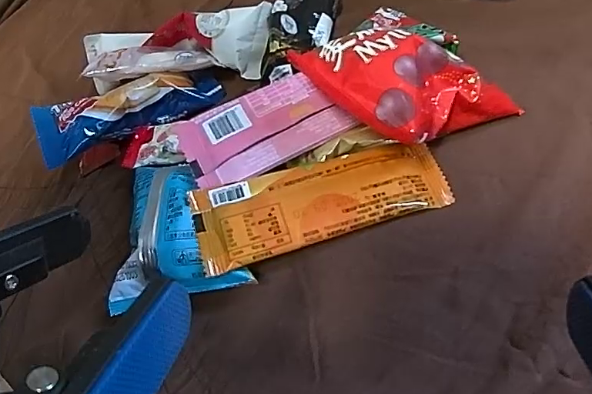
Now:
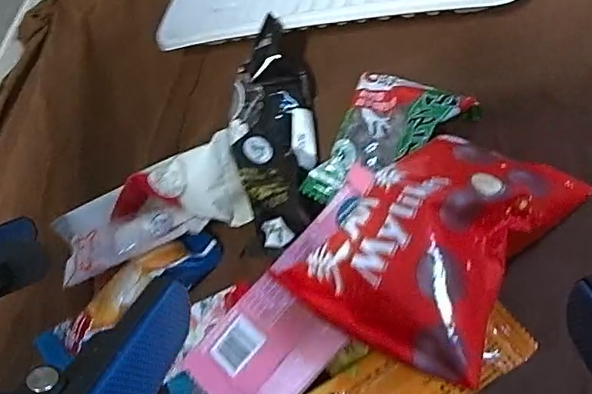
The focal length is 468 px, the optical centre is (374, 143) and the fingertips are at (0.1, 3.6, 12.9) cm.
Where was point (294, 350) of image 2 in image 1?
[270, 139]
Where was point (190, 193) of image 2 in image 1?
[223, 37]
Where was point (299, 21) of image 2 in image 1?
out of view
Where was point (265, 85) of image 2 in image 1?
out of view
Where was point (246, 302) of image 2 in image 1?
[248, 97]
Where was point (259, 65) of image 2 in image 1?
out of view
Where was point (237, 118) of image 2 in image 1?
out of view
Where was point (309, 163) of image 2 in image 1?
[321, 44]
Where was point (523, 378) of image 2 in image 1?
[437, 219]
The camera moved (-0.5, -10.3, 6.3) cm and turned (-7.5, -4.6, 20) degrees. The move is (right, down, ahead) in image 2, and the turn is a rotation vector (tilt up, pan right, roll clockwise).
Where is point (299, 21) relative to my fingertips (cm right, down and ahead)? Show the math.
Match in image 1: out of view, so can't triangulate
Depth by eye ≈ 26.4 cm
Right of the camera ≈ -4.4 cm
Down from the camera ≈ -7.1 cm
Offset = (right, down, depth) - fingertips = (-4.4, -7.1, 26.4) - (0.1, 3.6, 12.9) = (-4.5, -10.7, 13.5) cm
If I closed now, would that point be between the fingertips? no
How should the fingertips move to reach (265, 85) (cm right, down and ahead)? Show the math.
Match in image 1: out of view, so can't triangulate
Depth by eye ≈ 25.5 cm
Right of the camera ≈ -6.1 cm
Down from the camera ≈ -3.3 cm
Offset = (right, down, depth) - fingertips = (-6.1, -3.3, 25.5) - (0.1, 3.6, 12.9) = (-6.2, -6.9, 12.6) cm
If I closed now, would that point be between the fingertips? no
